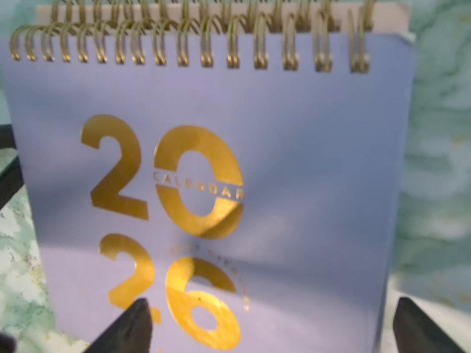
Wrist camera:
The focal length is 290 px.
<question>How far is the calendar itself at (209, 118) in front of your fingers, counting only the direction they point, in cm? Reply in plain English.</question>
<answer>Ignoring sideways offset, the calendar itself at (209, 118) is ahead of the fingertips along the approach axis by 2 cm.</answer>
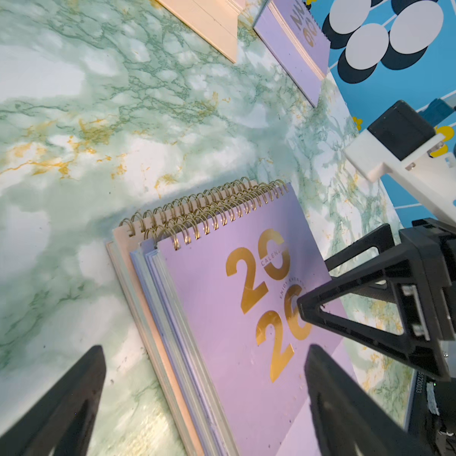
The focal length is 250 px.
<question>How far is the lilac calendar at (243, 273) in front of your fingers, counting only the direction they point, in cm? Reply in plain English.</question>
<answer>Ignoring sideways offset, the lilac calendar at (243, 273) is ahead of the fingertips along the approach axis by 7 cm.</answer>
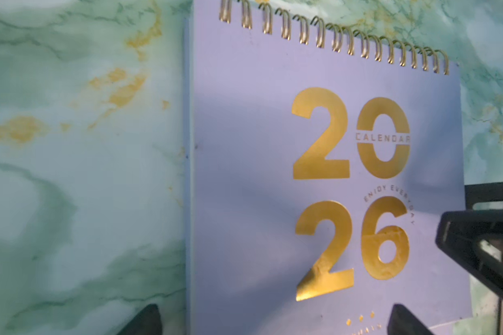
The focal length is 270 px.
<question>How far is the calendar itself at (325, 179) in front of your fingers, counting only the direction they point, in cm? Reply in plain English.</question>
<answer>Ignoring sideways offset, the calendar itself at (325, 179) is ahead of the fingertips along the approach axis by 4 cm.</answer>
